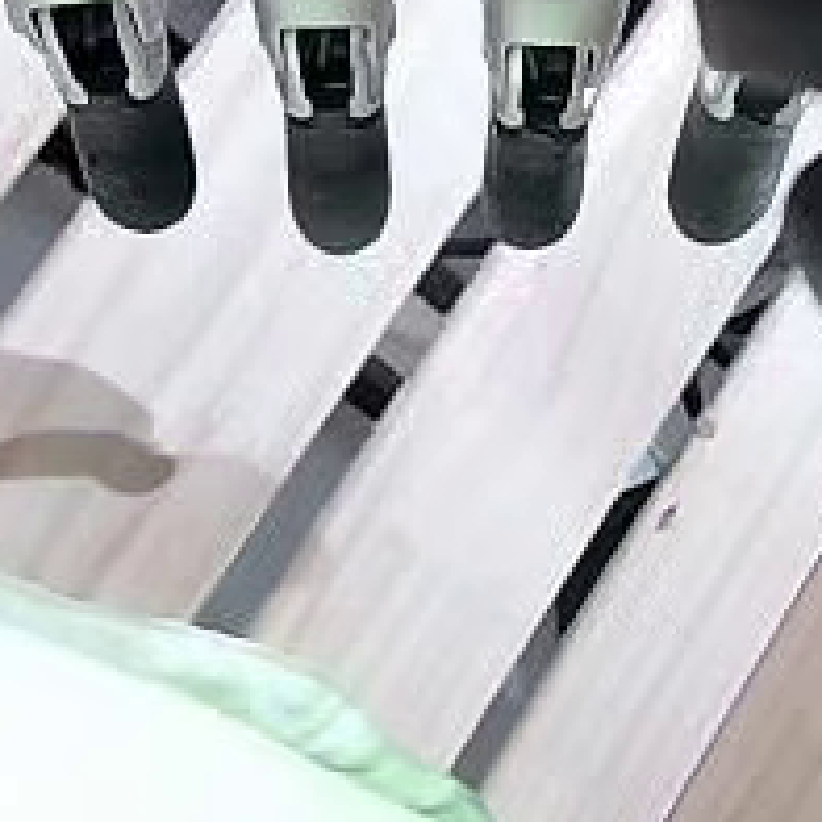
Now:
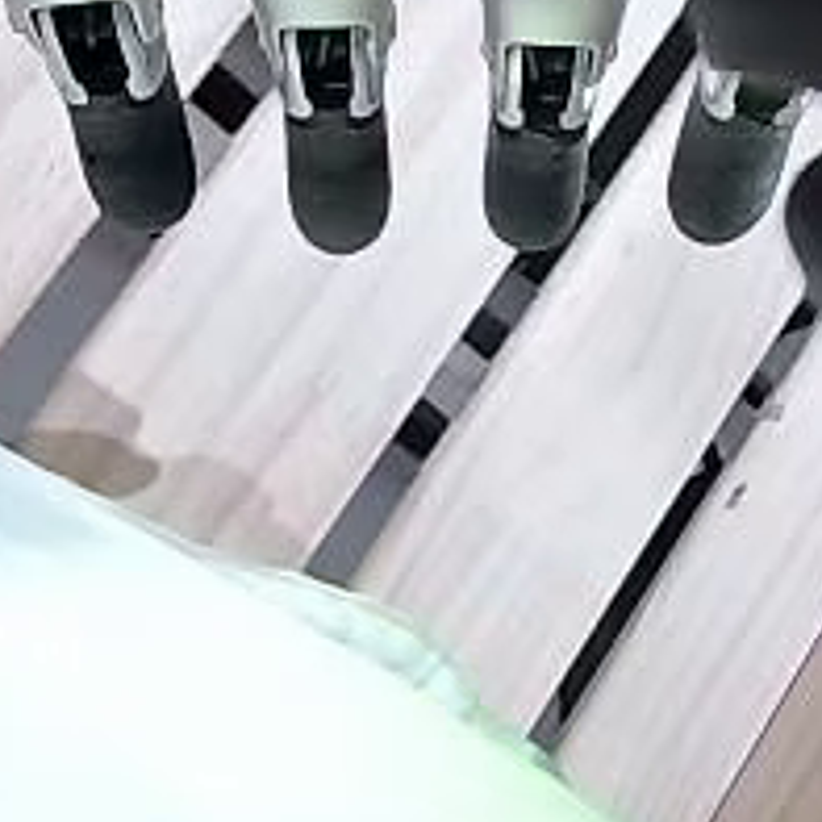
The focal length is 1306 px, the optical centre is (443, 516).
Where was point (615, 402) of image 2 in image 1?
[530, 425]
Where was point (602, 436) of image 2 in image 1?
[518, 460]
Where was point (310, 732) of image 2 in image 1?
[149, 809]
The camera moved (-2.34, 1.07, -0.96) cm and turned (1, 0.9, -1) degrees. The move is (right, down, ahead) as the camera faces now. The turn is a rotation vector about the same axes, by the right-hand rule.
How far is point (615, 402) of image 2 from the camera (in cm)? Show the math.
Match in image 1: (530, 425)
Lens distortion: small
Corrected for the turn = (530, 425) rotated by (-1, -0.9, 1) degrees = (511, 449)
Shift in x = 511 - 615 = -104 px
Pixels from centre = 511 - 443 = 68 px
Depth = (focal length * move right - pixels from centre * move ahead) / shift = (1306 * (-2.34) - 68 * (-0.96)) / (-104) = (-3056.04 - (-65.28)) / (-104) = -2990.76 / (-104) = 28.8 cm
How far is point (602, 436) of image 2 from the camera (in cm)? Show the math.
Match in image 1: (518, 460)
Lens distortion: small
Corrected for the turn = (518, 460) rotated by (-1, -0.9, 1) degrees = (498, 484)
Shift in x = 498 - 602 = -104 px
Pixels from centre = 498 - 443 = 55 px
Depth = (focal length * move right - pixels from centre * move ahead) / shift = (1306 * (-2.34) - 55 * (-0.96)) / (-104) = (-3056.04 - (-52.8)) / (-104) = -3003.24 / (-104) = 28.9 cm
